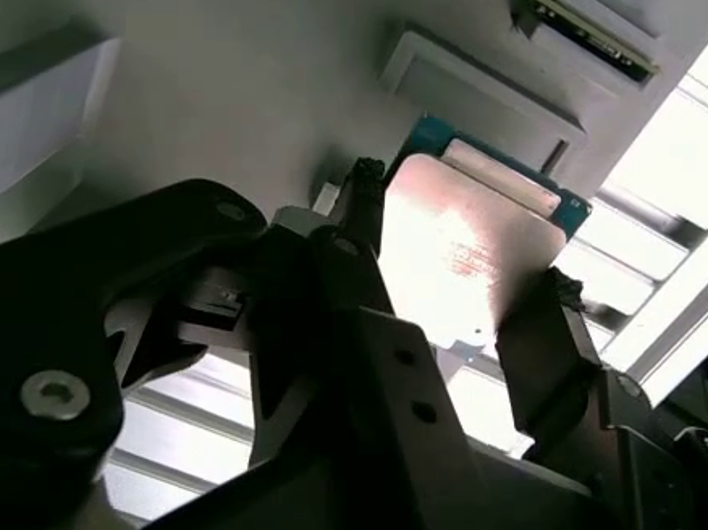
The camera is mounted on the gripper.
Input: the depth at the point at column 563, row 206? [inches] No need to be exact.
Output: 5 in
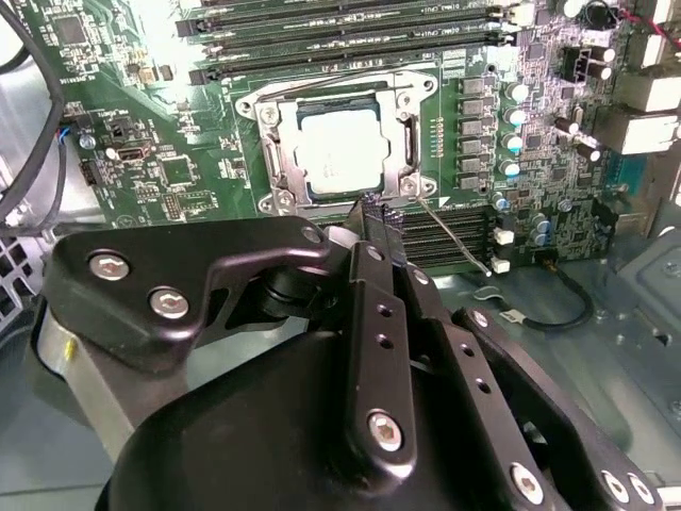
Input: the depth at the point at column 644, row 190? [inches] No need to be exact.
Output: 9 in
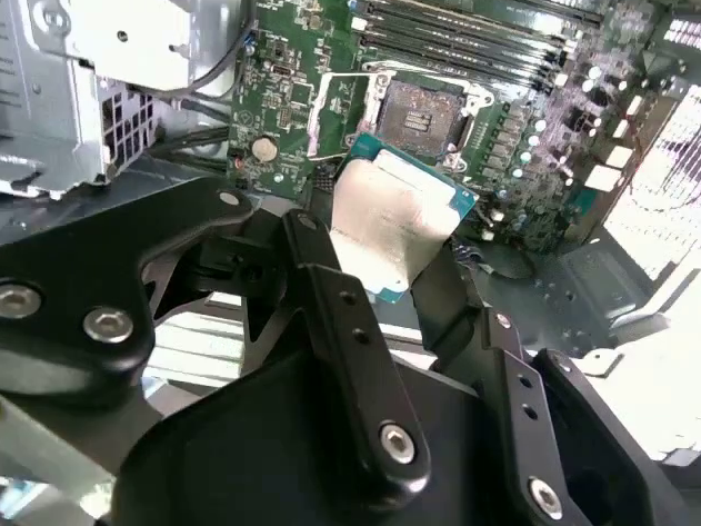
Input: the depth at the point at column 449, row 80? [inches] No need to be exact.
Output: 13 in
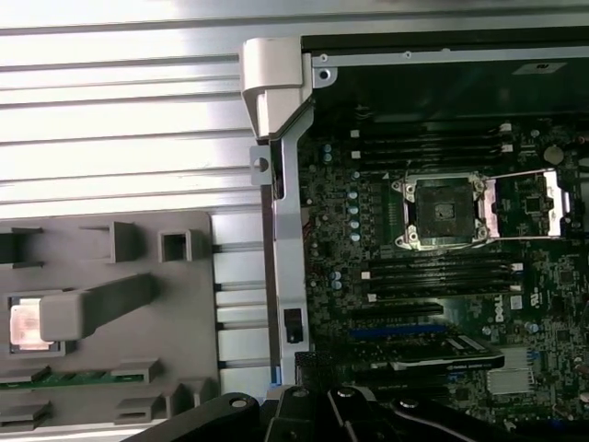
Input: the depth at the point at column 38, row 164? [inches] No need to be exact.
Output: 15 in
